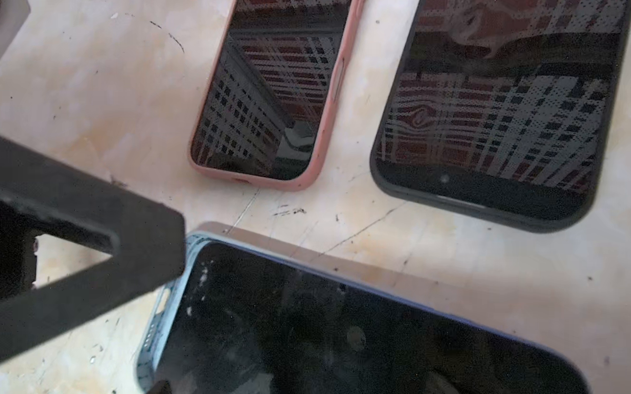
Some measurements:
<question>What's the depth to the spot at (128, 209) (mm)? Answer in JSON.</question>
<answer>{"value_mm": 69}</answer>
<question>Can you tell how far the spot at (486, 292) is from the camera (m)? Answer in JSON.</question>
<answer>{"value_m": 0.119}</answer>
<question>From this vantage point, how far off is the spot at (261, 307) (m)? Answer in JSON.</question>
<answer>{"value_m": 0.130}</answer>
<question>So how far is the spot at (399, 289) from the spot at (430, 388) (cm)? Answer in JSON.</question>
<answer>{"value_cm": 3.9}</answer>
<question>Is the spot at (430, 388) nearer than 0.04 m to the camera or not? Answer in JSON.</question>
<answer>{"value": false}</answer>
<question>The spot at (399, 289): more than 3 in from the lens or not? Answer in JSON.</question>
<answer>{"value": true}</answer>
